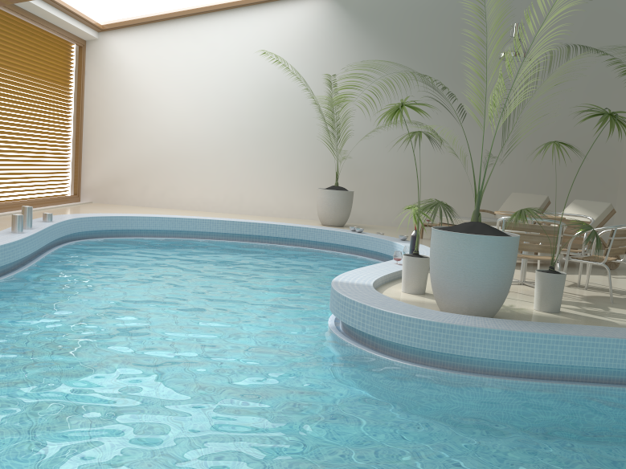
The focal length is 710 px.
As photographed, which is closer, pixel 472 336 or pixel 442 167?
pixel 472 336

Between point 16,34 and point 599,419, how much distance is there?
1045 centimetres

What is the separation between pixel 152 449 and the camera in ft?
10.3

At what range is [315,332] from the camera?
557 centimetres

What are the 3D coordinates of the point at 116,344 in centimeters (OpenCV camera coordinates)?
(-132, 74, 481)

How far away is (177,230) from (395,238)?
3.40 m

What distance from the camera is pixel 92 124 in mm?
13643

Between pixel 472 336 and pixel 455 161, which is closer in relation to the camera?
pixel 472 336

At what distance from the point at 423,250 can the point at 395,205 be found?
15.5ft

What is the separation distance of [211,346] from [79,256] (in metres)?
4.24

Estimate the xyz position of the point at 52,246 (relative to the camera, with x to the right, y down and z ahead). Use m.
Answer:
(-3.33, 0.16, 9.24)

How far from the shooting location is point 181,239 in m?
11.1

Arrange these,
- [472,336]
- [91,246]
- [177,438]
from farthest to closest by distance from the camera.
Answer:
[91,246] > [472,336] > [177,438]

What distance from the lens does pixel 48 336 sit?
491 cm

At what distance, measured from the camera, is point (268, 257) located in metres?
9.80

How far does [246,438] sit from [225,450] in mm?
173

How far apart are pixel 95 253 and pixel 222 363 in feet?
16.2

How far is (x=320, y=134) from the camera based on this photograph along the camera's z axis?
13532mm

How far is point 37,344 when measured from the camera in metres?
4.70

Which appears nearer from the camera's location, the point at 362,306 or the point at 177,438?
the point at 177,438

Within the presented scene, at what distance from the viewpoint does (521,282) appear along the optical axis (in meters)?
7.21

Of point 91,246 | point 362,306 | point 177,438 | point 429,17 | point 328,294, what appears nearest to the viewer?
point 177,438

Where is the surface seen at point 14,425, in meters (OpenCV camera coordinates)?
(-1.38, 0.88, 3.32)
